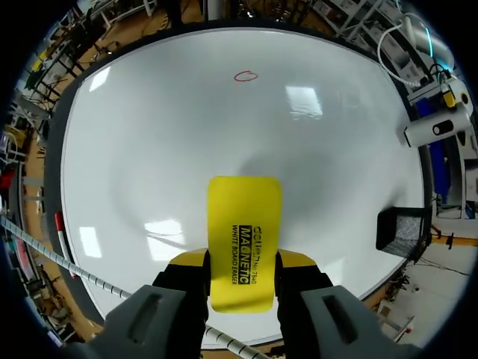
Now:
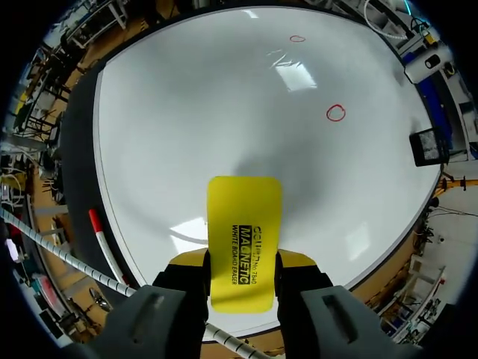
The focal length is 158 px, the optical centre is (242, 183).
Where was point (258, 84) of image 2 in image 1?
[164, 146]
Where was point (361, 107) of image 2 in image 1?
[300, 179]
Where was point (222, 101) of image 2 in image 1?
[131, 161]
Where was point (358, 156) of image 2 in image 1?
hidden
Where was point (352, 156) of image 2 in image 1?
hidden
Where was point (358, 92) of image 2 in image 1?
[307, 156]
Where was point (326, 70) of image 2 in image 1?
[262, 124]
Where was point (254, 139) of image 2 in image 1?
[145, 206]
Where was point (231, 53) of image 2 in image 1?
[157, 100]
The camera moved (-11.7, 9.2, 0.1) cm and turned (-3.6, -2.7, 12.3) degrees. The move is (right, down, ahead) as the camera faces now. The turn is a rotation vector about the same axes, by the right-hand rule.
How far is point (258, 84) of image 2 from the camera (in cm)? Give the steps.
Match in image 1: (164, 146)
Lens distortion: too large to triangulate
Estimated depth ≈ 17.4 cm
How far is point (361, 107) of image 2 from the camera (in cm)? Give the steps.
Match in image 1: (300, 179)
Lens distortion: too large to triangulate
Estimated depth ≈ 17.9 cm
